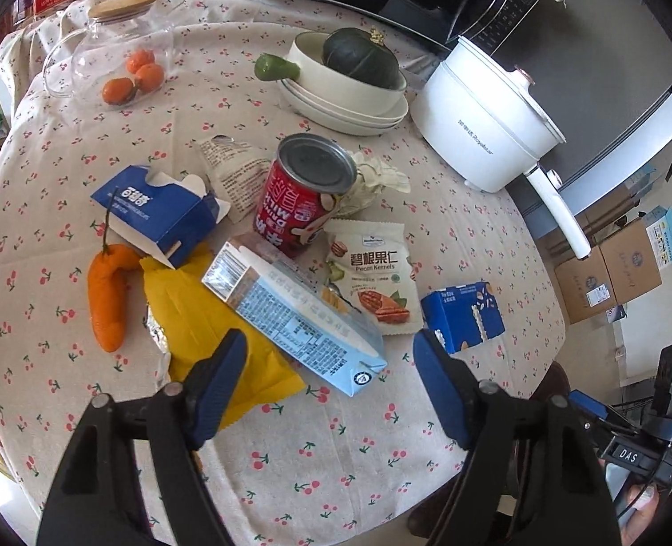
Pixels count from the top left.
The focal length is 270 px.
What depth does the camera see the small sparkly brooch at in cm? Not in this picture.
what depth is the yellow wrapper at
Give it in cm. Approximately 14.1 cm.
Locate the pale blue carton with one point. 292,313
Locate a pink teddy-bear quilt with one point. Pink teddy-bear quilt not visible.
